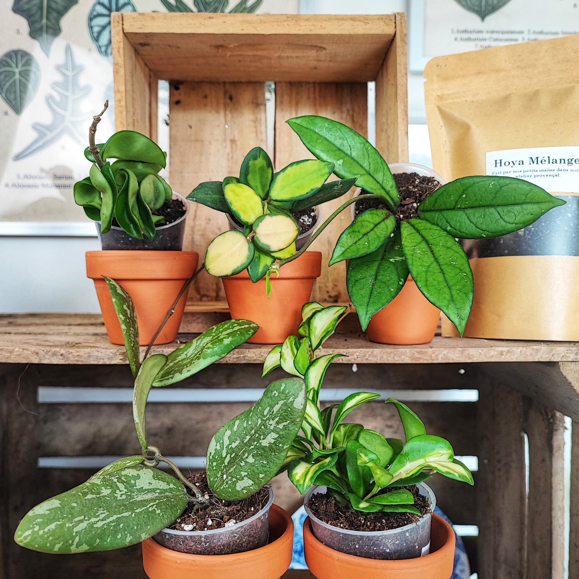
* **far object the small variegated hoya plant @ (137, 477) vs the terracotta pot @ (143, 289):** The terracotta pot.
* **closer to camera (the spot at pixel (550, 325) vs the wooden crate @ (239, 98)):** The spot at pixel (550, 325).
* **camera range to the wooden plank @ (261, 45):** 57.0 centimeters.
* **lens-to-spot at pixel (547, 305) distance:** 47.9 centimeters.
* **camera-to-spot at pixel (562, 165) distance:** 48.5 centimeters.
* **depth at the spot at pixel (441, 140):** 52.8 centimeters.
